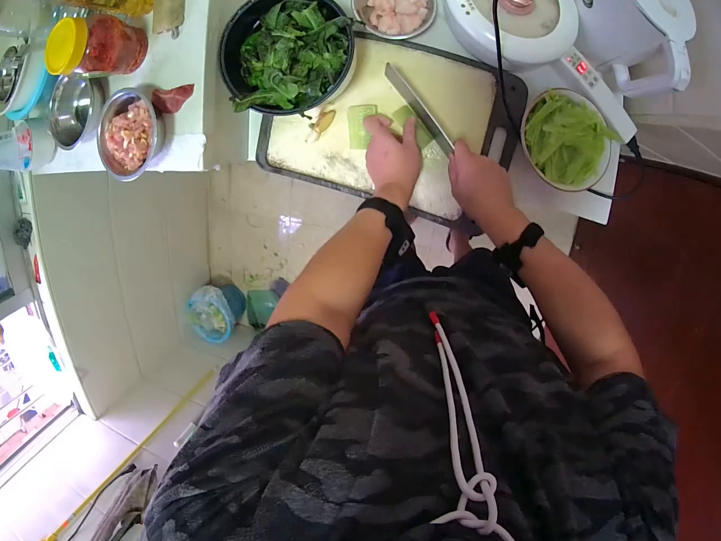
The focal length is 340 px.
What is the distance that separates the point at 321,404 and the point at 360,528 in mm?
102

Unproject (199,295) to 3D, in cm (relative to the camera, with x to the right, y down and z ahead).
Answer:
(-67.9, 10.2, 133.5)

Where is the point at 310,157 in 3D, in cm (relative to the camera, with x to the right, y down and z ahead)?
(-8.2, -19.7, 57.2)

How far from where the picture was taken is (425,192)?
0.551m

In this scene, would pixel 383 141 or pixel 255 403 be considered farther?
pixel 383 141

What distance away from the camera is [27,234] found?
0.583 meters

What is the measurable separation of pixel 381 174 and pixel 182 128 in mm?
310

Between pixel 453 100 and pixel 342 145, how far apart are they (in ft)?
0.663

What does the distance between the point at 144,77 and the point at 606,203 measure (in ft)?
2.672

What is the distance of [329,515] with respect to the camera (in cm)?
16.1

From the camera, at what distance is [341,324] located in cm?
33.9

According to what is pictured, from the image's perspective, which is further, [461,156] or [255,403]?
[461,156]

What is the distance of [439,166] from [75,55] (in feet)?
1.900

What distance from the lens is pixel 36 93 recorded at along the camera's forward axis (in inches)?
13.82

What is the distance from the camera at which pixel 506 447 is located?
0.208 meters

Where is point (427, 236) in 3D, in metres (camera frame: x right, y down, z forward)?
(0.262, -0.129, 1.304)

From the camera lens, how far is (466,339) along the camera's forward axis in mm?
318

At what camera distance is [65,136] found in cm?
42.6

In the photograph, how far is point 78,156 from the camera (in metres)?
0.493

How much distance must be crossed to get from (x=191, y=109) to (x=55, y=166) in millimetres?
432
